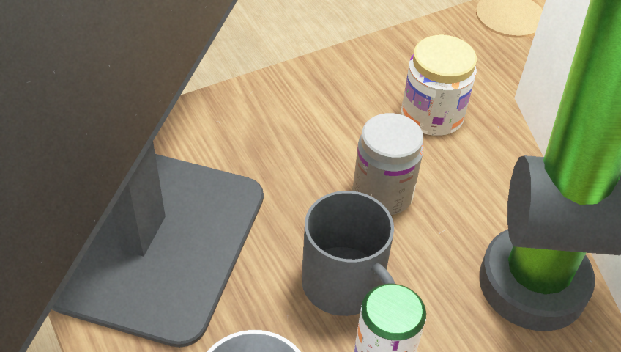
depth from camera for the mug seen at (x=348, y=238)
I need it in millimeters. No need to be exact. 817
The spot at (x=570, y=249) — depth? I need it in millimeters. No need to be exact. 695
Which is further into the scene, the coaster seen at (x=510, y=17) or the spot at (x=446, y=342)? coaster seen at (x=510, y=17)
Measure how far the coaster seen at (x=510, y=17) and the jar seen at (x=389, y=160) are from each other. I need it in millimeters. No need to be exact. 424
